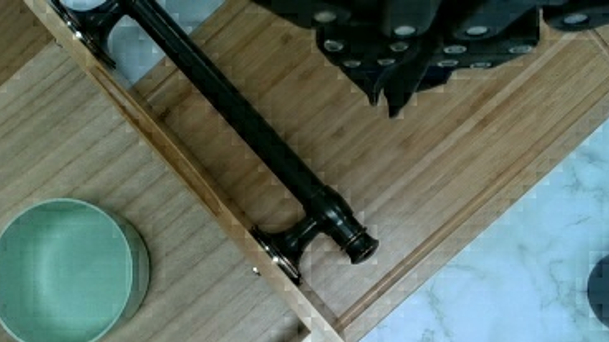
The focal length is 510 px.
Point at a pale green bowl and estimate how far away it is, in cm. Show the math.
Position in the image: (63, 273)
Edge pixels: (24, 212), (106, 332)
Size in the image = √((106 - 24)² + (332 - 212)²) = 145 px
Real size ≈ 11.1 cm
Distance = focal length × real size / size in the image = 510 × 11.1 / 145 = 39.0 cm
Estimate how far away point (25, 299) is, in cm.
40.0
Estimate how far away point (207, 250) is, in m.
0.417
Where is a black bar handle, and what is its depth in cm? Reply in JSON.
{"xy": [250, 131], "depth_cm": 36.7}
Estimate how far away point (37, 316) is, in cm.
40.0
